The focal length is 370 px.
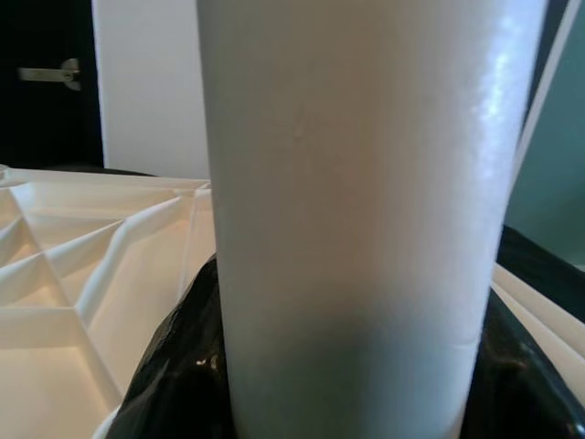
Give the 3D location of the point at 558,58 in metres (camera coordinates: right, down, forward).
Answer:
(0.496, -0.290, 0.686)

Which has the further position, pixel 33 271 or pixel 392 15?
pixel 33 271

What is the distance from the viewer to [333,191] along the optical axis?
5.2 cm

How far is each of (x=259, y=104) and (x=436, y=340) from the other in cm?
4.3

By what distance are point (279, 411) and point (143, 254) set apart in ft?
0.926

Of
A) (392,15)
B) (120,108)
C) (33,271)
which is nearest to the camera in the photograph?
(392,15)

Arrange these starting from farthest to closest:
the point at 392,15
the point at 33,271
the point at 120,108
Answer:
1. the point at 120,108
2. the point at 33,271
3. the point at 392,15

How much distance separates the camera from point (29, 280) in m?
0.254

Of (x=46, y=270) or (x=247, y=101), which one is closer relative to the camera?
(x=247, y=101)

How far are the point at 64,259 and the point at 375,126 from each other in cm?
30.0

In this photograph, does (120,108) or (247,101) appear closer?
(247,101)

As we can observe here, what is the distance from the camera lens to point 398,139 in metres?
0.049

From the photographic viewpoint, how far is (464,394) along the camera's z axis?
0.059m

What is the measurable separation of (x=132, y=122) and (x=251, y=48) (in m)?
0.706

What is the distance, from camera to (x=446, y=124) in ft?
0.162

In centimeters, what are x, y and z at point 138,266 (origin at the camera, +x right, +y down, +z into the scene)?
(-12.1, 4.1, 29.1)

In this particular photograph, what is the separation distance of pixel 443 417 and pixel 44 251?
311mm

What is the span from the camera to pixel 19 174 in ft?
1.509

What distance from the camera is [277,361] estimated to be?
0.055m

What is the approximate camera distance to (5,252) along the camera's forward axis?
285mm

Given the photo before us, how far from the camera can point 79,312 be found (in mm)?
225

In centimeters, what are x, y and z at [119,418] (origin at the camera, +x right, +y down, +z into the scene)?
(-2.6, 3.1, 5.6)

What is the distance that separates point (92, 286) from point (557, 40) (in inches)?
33.28
